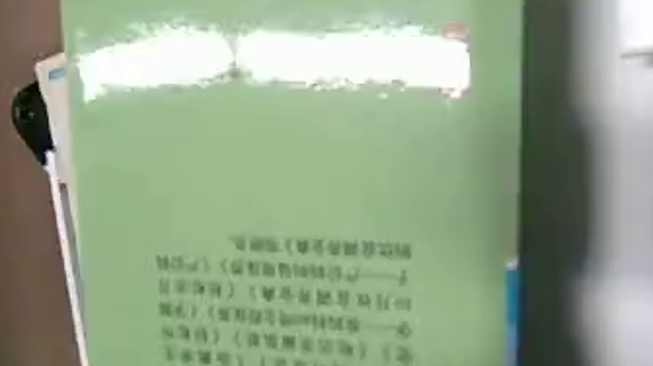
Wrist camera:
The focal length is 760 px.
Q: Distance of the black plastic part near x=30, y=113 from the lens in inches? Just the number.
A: 16.1
